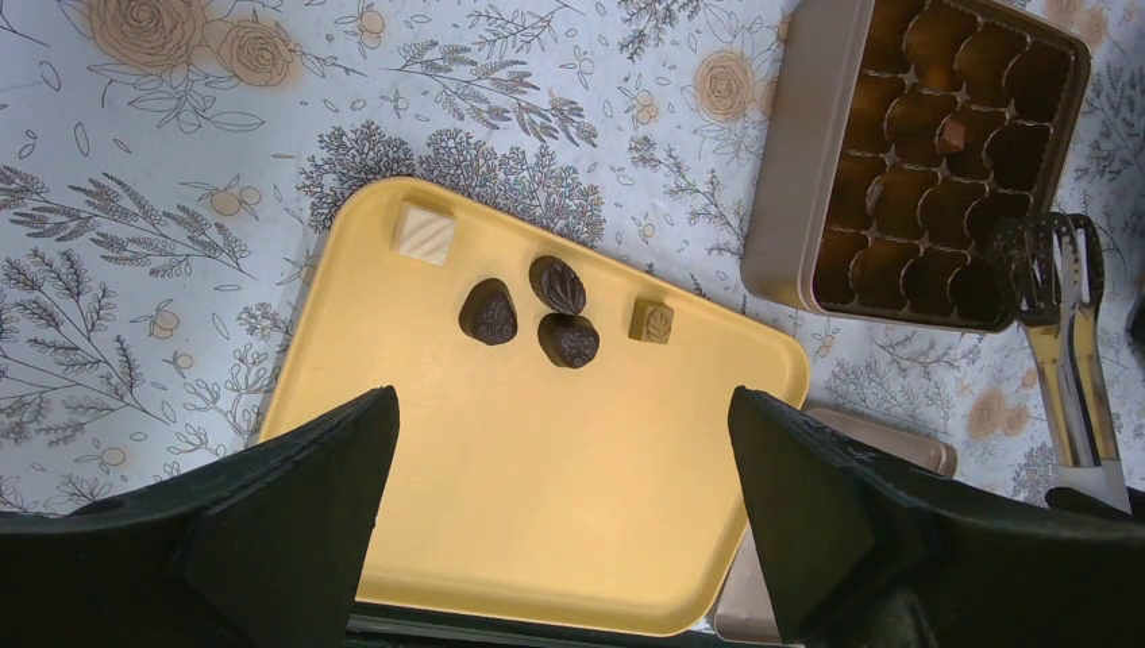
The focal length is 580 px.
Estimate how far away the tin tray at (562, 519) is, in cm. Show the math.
Physical size: about 22.3 cm
Opposite edges: (444, 610), (593, 253)
Size in pixels = sqrt((593 - 444)^2 + (610 - 253)^2) = 387 px
Distance = focal length * physical size / size in pixels = 580 * 22.3 / 387 = 33.4 cm
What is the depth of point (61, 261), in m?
0.24
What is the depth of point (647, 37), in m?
0.31
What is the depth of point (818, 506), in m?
0.10
